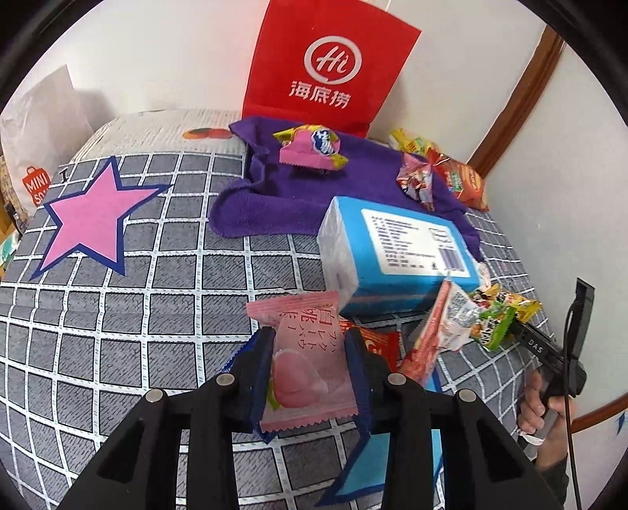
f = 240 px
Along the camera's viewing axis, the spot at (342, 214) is 185 mm out.
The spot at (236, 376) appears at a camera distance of 77 mm.
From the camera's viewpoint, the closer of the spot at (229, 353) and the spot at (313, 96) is the spot at (229, 353).
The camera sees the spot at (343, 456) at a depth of 129 mm.
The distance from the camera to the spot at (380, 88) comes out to 293 mm.
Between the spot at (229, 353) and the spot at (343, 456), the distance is 109 mm.
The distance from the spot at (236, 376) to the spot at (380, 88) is 424 mm.
